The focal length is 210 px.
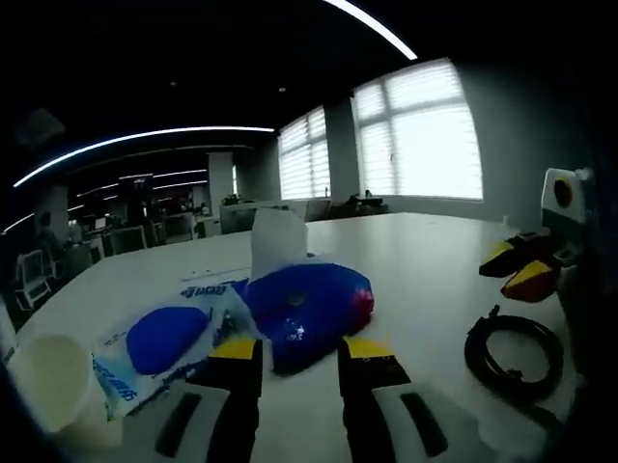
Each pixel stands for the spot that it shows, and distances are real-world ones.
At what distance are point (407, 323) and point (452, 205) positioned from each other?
222.2cm

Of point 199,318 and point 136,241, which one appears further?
point 136,241

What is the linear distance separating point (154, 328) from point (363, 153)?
10.005ft

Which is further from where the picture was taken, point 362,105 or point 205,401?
point 362,105

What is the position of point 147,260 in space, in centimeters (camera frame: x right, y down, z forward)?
(-53.2, 6.2, 52.7)

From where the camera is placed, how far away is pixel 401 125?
211.9 centimetres

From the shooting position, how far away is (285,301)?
0.178m

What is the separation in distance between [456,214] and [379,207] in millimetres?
941

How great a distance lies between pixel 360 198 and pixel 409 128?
1.151 metres

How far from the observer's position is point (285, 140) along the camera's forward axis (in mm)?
4168

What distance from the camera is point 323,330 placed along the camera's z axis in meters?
0.171

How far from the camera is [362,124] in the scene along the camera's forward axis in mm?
2588

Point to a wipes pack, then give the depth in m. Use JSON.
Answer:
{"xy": [159, 342], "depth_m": 0.147}

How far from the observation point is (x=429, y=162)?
6.390 feet

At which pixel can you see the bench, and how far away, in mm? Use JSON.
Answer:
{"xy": [415, 260], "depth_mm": 397}

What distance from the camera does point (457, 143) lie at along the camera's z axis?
1594mm

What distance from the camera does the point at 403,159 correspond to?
87.37 inches

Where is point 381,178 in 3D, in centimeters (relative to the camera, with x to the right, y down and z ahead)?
(101.1, -85.2, 253.1)

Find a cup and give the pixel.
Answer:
(54, 390)

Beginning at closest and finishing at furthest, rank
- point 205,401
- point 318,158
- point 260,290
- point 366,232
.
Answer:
1. point 205,401
2. point 260,290
3. point 366,232
4. point 318,158
